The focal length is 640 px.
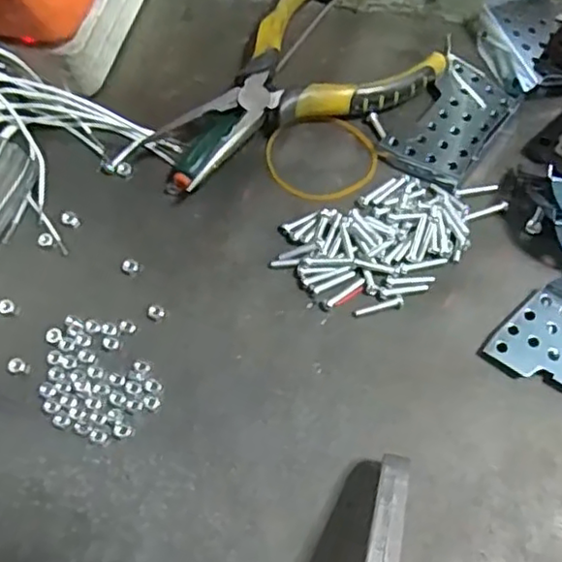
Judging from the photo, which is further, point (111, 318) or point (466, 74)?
point (466, 74)

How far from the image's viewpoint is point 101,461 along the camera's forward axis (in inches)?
10.78

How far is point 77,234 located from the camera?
0.33 m

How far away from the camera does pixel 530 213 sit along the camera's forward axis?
1.004 ft

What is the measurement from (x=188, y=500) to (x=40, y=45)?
0.24 metres

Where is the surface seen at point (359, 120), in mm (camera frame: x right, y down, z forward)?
(41, -84, 336)

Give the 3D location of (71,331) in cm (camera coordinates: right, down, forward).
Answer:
(-9.5, 2.3, 29.6)

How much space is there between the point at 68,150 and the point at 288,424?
184 millimetres

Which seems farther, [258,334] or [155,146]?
[155,146]

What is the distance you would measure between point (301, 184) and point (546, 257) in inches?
4.87

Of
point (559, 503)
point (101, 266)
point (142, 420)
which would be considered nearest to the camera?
point (559, 503)

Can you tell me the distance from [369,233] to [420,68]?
0.323 feet

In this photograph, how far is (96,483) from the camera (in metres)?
0.27

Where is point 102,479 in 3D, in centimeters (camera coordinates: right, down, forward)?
(-7.5, 8.3, 27.1)

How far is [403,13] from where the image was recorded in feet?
1.21

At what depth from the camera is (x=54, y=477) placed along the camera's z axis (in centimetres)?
27.3

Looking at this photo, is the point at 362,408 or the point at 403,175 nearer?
the point at 362,408

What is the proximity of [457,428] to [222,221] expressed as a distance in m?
0.15

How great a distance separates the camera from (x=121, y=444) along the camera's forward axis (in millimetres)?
276

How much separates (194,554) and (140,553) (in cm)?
2.2

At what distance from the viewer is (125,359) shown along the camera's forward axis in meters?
0.29

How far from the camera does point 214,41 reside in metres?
0.38

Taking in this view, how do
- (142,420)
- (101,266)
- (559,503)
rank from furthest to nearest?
(101,266), (142,420), (559,503)
